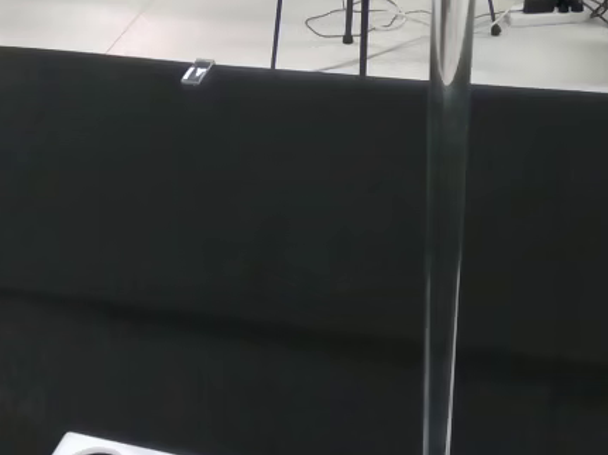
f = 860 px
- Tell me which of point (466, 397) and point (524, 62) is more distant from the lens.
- point (524, 62)
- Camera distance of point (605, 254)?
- 0.59 m
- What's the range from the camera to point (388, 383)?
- 0.51 m
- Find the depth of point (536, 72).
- 2.30 m
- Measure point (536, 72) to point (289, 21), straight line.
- 0.76 m
